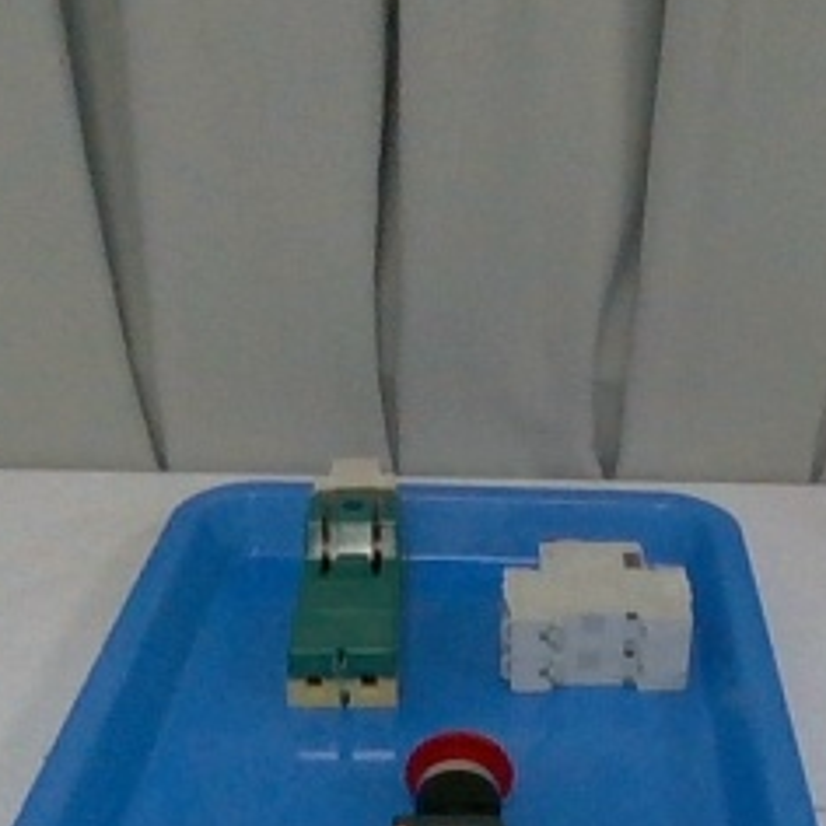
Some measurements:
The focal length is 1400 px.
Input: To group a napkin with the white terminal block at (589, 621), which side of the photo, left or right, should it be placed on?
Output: right
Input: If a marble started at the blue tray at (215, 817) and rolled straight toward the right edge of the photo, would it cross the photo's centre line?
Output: yes
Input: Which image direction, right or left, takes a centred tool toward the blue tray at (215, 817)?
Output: left
